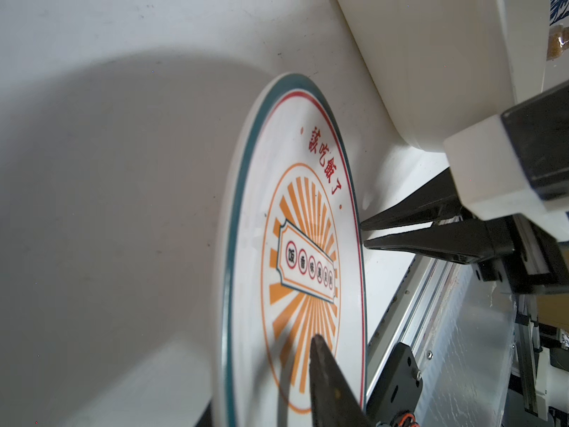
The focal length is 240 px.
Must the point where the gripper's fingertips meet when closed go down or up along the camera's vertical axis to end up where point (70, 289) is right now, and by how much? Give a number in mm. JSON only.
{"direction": "up", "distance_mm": 23}

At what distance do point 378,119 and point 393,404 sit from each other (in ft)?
0.839

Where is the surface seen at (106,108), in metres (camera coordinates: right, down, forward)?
(-0.069, -0.038, 0.091)

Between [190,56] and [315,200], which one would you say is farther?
[315,200]

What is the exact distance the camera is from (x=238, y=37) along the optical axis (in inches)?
4.90

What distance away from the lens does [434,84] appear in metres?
0.167

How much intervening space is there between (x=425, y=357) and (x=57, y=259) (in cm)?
35.7

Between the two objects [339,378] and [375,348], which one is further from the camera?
[375,348]

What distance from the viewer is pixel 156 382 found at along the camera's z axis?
11.0cm

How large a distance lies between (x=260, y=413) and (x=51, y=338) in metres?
0.078

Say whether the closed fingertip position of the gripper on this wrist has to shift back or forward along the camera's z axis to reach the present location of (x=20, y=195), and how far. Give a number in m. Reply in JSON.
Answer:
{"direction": "back", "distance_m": 0.017}

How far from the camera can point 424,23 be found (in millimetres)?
143

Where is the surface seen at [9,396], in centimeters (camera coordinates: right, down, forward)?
(-9.1, 5.7, 8.0)

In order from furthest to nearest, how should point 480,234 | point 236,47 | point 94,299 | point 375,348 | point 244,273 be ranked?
point 375,348
point 480,234
point 236,47
point 94,299
point 244,273

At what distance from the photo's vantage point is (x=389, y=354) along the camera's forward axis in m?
0.253

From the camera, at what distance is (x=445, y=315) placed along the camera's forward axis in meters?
0.334

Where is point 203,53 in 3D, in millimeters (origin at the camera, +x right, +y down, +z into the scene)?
(-39, -72, 113)

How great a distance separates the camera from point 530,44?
0.294 meters

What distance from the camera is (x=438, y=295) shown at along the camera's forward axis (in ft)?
1.079

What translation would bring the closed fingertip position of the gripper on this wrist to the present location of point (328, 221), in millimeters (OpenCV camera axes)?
(30, -44, 59)

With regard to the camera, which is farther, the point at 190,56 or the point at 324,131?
the point at 324,131

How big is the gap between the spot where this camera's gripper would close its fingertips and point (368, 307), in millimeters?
157

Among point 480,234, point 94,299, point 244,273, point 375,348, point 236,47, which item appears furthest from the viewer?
point 375,348

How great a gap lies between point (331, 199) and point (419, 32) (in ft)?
0.367

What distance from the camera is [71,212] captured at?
0.086 meters

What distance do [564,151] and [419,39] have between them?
0.374 ft
